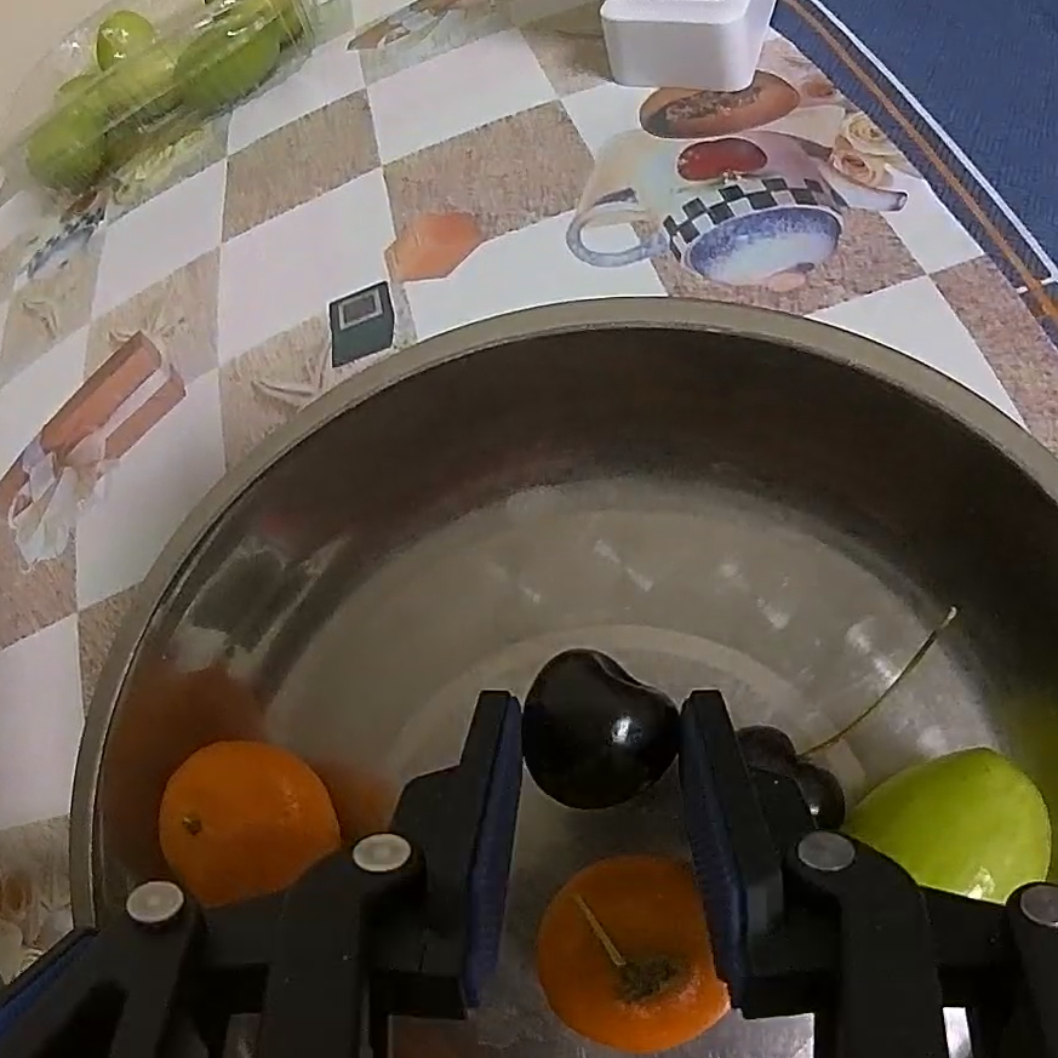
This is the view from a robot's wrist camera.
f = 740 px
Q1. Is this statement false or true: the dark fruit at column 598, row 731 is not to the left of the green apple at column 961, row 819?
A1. false

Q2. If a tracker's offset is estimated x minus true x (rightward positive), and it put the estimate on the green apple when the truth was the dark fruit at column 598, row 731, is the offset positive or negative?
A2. positive

